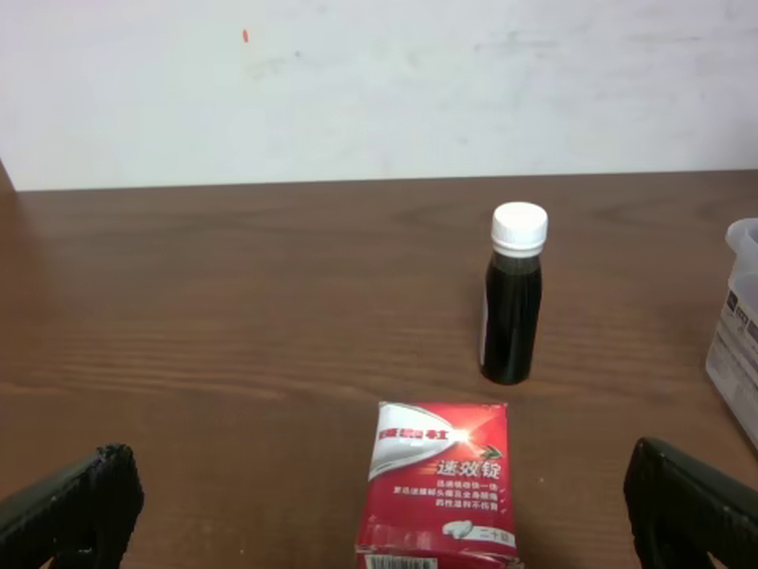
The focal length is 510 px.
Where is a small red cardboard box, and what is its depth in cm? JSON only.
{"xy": [438, 481], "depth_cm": 20.9}
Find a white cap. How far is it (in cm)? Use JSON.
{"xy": [520, 229], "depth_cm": 27.3}
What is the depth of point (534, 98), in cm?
53.2
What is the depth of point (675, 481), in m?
0.08
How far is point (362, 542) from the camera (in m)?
0.19
